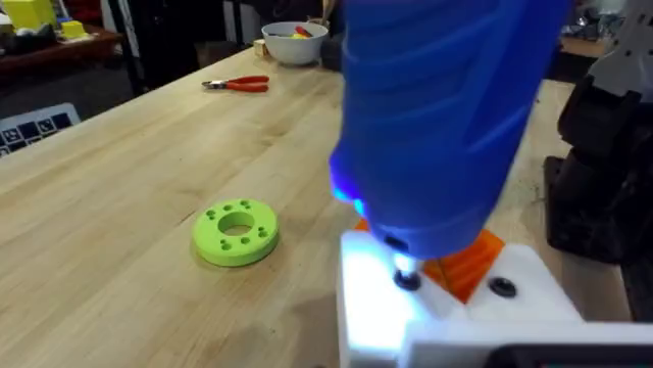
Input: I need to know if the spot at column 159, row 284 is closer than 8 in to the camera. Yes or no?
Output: no
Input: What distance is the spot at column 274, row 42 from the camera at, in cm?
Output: 81 cm
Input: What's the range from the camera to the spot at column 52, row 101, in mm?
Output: 2755 mm
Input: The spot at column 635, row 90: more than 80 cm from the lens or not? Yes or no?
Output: no
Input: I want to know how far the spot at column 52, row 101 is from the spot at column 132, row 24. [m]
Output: 0.95 m
